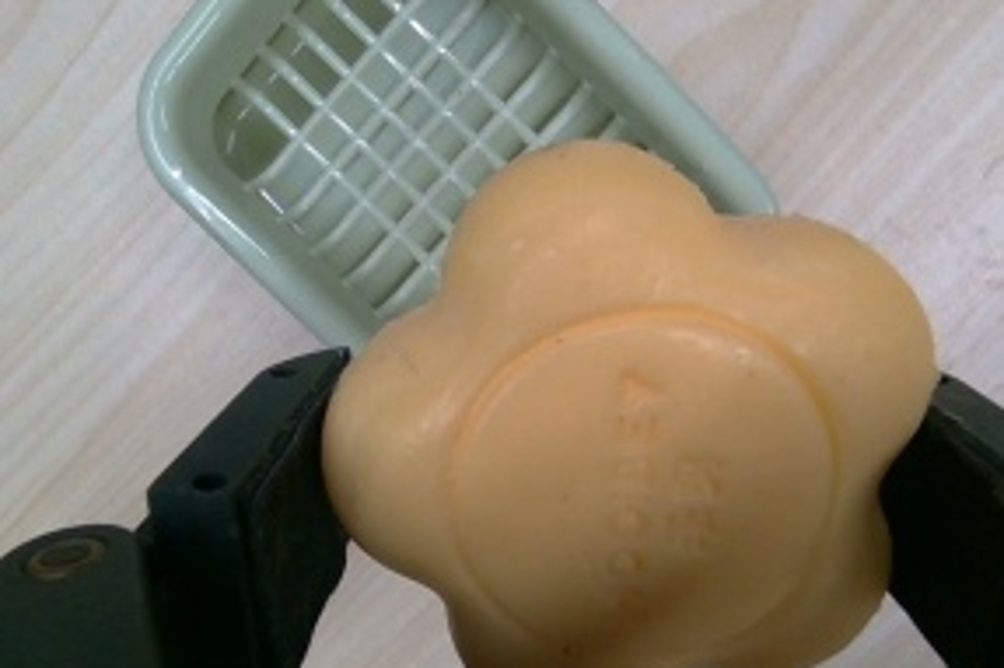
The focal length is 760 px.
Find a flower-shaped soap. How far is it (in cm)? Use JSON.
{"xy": [617, 431], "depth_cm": 7.3}
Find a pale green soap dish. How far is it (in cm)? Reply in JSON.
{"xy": [344, 99], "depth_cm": 16.8}
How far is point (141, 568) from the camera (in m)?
0.068
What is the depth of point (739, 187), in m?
0.162
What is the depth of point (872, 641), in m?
0.197
